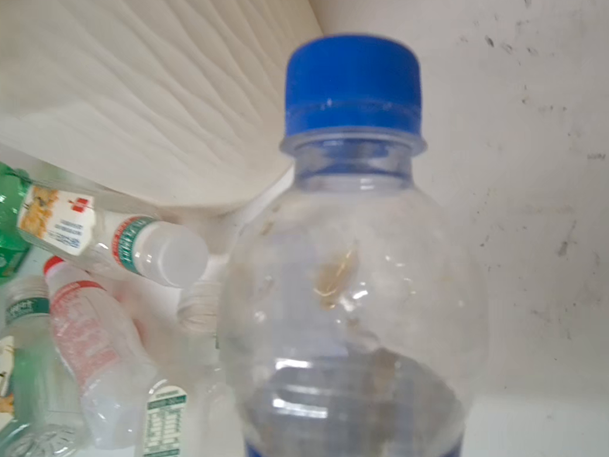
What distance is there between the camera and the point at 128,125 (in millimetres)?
246

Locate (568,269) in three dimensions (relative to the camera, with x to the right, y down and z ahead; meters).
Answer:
(0.156, 0.022, 0.213)

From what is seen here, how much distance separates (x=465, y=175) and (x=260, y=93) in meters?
0.149

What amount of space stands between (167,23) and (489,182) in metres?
0.206

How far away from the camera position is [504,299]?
0.224 metres

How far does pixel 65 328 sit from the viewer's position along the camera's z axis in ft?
1.047

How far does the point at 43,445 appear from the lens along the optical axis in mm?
310

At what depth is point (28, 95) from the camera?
0.700 feet

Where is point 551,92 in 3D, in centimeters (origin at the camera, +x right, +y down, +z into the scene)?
(16.5, -8.5, 25.2)

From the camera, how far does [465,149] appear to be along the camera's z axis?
268mm

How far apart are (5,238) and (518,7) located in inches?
20.14

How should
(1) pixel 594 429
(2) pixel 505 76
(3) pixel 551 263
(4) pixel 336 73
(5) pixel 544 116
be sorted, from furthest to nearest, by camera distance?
(2) pixel 505 76 > (5) pixel 544 116 > (3) pixel 551 263 > (1) pixel 594 429 > (4) pixel 336 73

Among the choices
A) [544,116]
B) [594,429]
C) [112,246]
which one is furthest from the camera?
[112,246]

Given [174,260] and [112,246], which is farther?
[112,246]

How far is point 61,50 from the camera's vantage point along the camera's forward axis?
20.1 centimetres

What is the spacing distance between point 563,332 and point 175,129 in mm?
257

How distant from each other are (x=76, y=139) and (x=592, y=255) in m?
0.303

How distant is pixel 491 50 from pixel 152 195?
269 mm

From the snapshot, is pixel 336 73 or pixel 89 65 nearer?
pixel 336 73

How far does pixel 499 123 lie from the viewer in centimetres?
26.2

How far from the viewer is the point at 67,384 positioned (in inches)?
12.73

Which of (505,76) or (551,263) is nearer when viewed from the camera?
(551,263)

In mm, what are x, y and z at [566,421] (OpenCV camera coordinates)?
(142, 98, 189)
